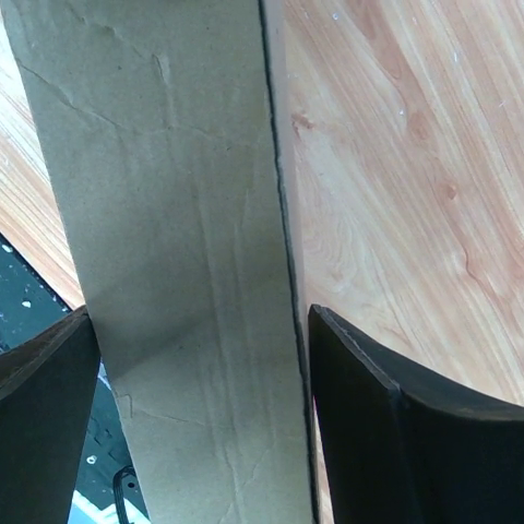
[INFO] claw tip to the cardboard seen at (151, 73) distance: 75 millimetres.
